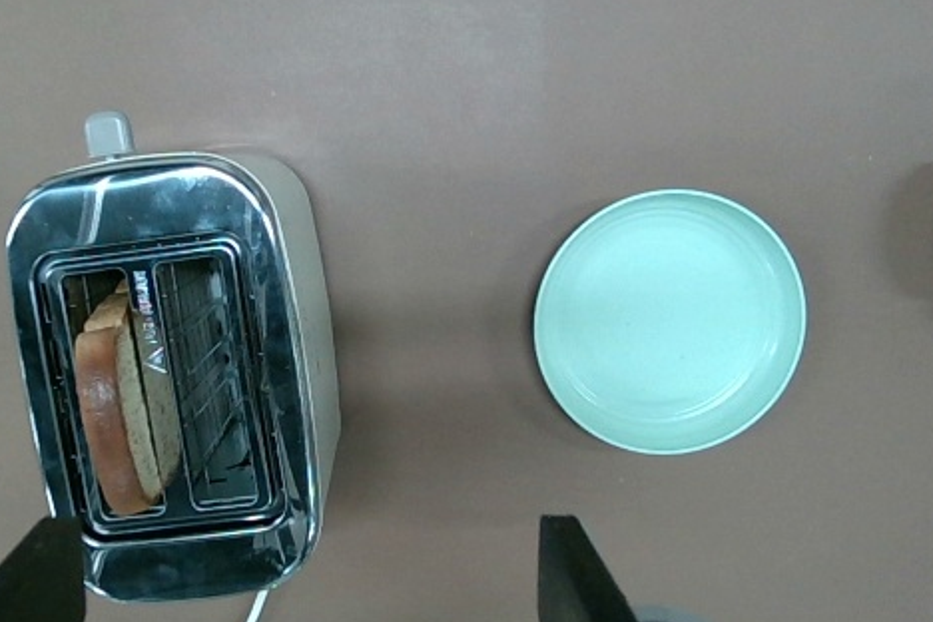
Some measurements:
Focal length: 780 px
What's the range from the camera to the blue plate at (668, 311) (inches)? 22.8 inches
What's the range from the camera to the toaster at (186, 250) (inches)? 16.0 inches
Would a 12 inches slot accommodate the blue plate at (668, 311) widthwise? yes
